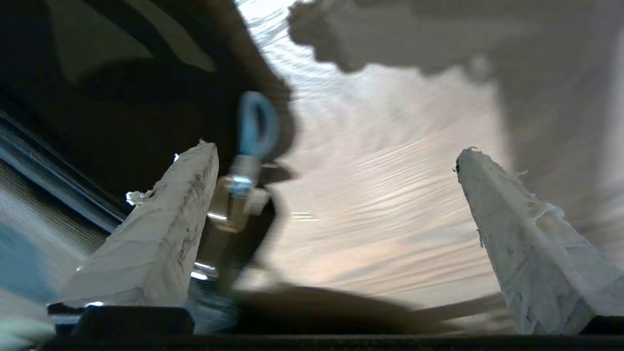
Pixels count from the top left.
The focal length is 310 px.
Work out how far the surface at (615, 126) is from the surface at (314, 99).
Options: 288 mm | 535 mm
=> 288 mm
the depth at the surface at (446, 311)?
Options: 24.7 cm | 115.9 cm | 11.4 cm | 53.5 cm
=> 53.5 cm
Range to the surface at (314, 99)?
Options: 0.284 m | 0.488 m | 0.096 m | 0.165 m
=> 0.284 m
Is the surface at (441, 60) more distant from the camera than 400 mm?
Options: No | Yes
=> No
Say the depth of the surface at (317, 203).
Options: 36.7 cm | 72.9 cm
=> 36.7 cm
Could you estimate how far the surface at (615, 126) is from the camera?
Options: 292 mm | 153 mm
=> 292 mm
